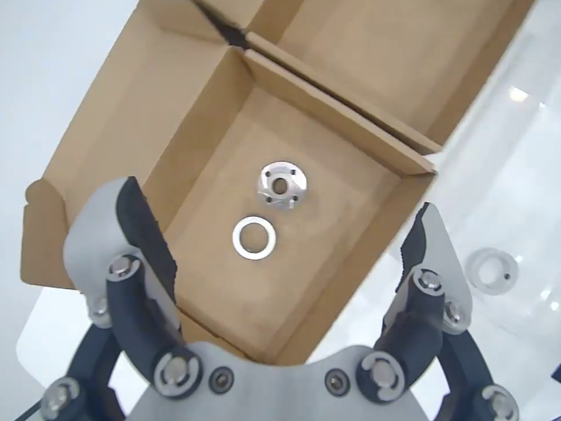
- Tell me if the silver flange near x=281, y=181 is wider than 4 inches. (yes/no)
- No
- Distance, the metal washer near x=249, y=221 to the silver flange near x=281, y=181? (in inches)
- 2.3 inches
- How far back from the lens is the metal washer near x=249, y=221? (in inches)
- 12.4 inches
